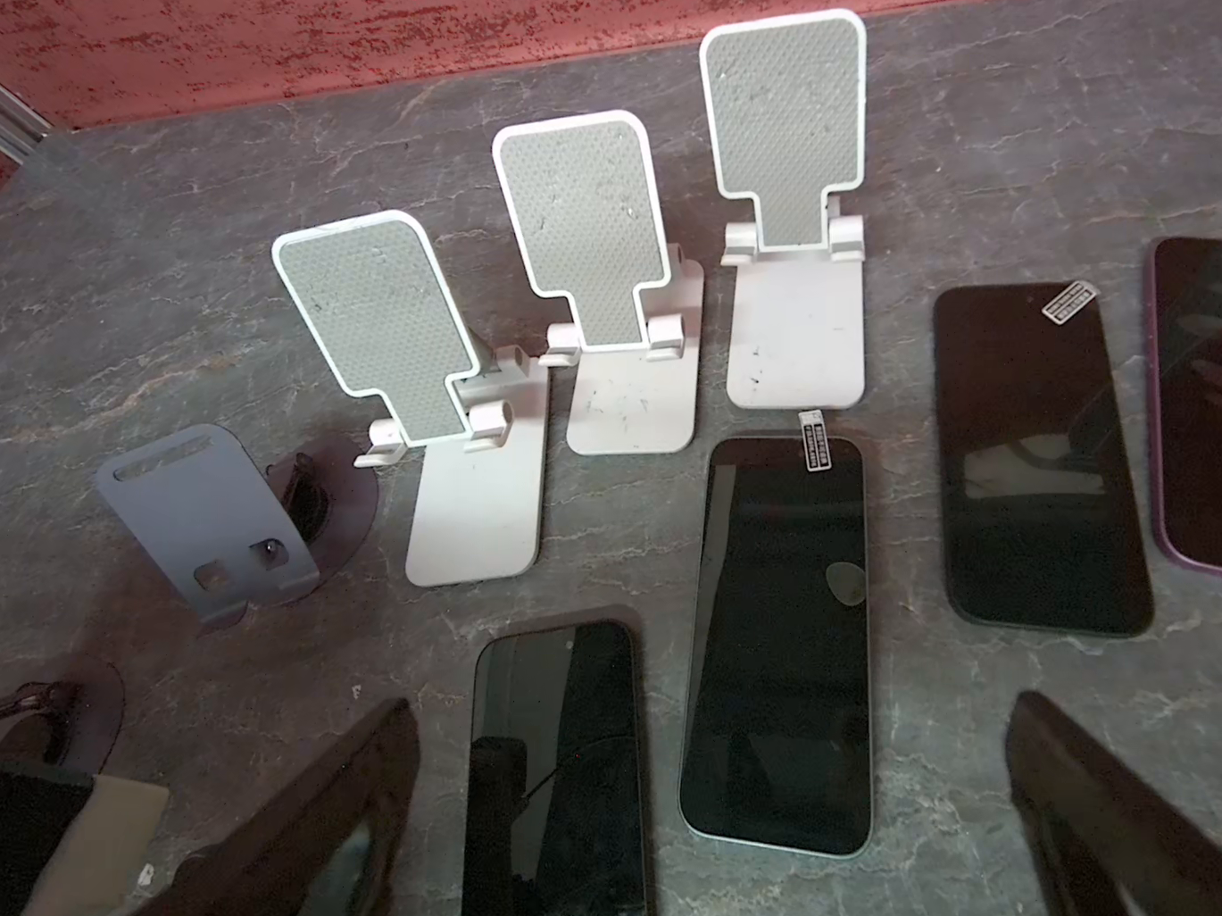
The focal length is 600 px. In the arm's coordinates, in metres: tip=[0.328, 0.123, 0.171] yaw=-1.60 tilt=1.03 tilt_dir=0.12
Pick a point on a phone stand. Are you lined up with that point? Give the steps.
Phone stand: pixel (369, 302)
Going straight down, the gripper lands at: (793, 759)
Offset right in the image ≈ -0.147 m
Offset up in the image ≈ 0.149 m
Image right, in the arm's axes = (cos(yaw), sin(yaw)) = (cos(-1.60), sin(-1.60)) = (-0.029, -1.000)
Image up, in the arm's axes = (-sin(yaw), cos(yaw)) = (1.000, -0.029)
Move = offset right × image right + offset up × image up = -0.147 × (-0.029, -1.000) + 0.149 × (1.000, -0.029) = (0.153, 0.143) m
New position = tip + move = (0.328, 0.123) + (0.153, 0.143) = (0.481, 0.266) m
Length of the move = √(0.153² + 0.143²) = 0.209 m
Lined up (within 0.02 m)? 0.209 ≥ 0.02, so no
